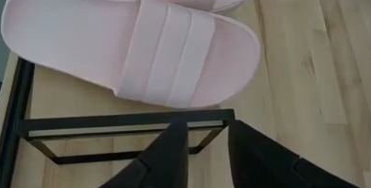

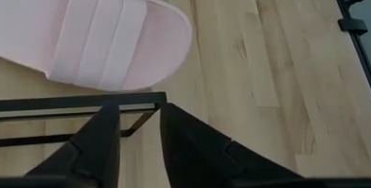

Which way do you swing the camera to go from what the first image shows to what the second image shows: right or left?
right
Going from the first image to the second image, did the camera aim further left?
no
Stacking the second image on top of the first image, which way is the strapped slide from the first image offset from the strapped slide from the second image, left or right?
right
